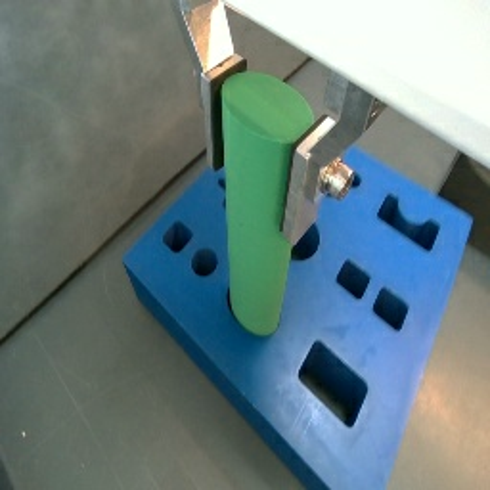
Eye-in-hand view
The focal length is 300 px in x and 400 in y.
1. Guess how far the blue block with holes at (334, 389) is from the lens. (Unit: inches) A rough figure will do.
about 10 in
